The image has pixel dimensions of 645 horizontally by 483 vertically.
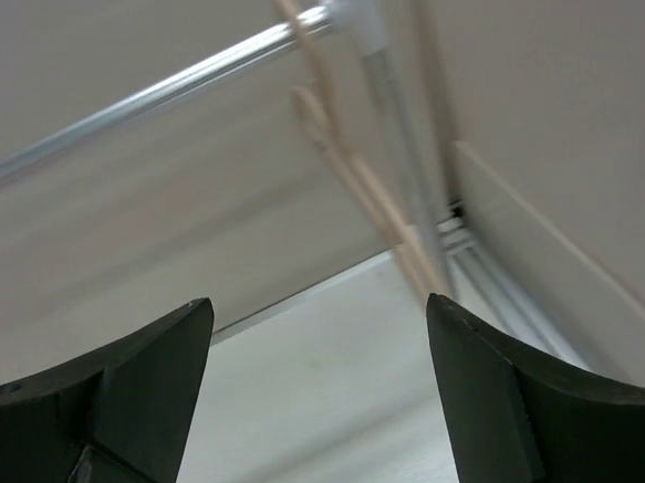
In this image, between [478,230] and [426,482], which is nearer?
[426,482]

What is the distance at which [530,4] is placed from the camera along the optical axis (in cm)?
35.3

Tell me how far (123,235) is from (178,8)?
0.968 feet

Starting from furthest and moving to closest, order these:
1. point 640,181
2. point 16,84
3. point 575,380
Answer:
point 16,84, point 640,181, point 575,380

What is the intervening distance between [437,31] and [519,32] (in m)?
0.160

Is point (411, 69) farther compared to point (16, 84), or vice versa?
point (411, 69)

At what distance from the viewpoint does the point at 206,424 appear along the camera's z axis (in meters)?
0.636

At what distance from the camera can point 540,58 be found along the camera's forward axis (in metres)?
0.371

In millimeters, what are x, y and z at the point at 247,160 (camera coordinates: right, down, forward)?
(-99, -106, 581)

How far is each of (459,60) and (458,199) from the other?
271 mm

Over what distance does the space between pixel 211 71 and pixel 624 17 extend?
0.887 ft

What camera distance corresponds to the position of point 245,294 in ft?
2.341

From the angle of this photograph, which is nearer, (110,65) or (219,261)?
(110,65)

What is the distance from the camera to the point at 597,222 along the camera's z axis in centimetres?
39.9

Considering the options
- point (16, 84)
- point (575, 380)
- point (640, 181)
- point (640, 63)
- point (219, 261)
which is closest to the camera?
point (575, 380)

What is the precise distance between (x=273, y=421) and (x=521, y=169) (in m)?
0.459

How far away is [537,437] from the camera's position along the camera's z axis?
68mm

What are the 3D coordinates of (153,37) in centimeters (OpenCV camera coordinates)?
(-17.3, -20.9, 45.1)

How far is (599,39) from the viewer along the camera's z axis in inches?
11.90

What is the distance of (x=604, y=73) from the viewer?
1.022 feet

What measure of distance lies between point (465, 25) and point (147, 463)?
499mm

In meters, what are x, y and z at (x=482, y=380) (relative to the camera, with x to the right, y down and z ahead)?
(0.035, 0.030, 0.093)

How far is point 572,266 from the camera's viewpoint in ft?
1.565
